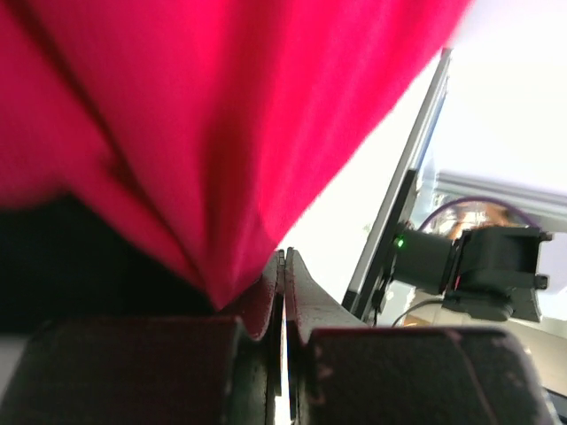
1. What's the depth to the surface at (504, 202)?
64.2 centimetres
2. Distance of the surface at (454, 177) from the lens?
68.7 centimetres
3. The surface at (458, 189) vs the surface at (213, 155): is the first one farther from the camera? (Y/N)
Y
